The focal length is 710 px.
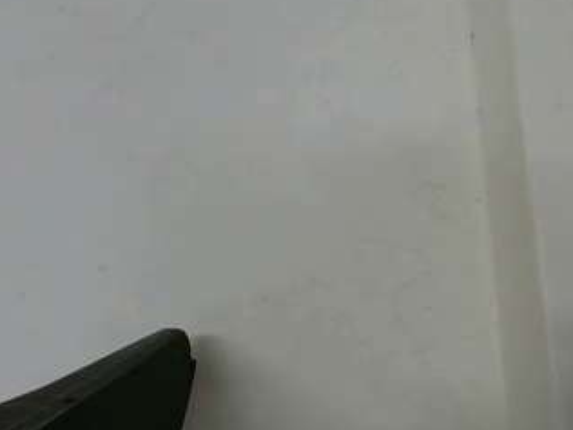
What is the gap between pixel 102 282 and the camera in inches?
6.56

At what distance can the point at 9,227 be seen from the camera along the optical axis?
6.84 inches

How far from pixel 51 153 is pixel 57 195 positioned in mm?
11

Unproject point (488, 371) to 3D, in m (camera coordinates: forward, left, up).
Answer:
(0.149, -0.044, -0.034)

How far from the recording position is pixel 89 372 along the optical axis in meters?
0.126

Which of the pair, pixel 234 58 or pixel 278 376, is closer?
pixel 278 376

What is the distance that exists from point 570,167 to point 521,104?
0.016m

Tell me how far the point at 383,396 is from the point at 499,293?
34mm

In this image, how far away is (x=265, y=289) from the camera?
0.161 metres

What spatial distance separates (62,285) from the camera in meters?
0.168

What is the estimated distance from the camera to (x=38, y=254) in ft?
0.560

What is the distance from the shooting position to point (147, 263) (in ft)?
0.547

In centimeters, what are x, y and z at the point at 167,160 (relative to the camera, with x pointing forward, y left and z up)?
(17.4, 2.7, 1.2)

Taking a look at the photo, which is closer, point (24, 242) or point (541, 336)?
point (541, 336)

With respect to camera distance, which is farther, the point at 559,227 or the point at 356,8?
the point at 356,8

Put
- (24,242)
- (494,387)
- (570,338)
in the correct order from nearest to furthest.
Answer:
1. (570,338)
2. (494,387)
3. (24,242)

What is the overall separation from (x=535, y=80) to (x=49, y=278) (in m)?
0.113

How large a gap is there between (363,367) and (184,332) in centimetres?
3.9

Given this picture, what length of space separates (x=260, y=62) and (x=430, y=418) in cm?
9.4

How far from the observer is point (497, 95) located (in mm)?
150

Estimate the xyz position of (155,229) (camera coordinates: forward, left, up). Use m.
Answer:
(0.169, 0.029, -0.004)

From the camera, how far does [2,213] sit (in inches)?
6.89

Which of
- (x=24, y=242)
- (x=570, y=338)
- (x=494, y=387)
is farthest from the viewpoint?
(x=24, y=242)
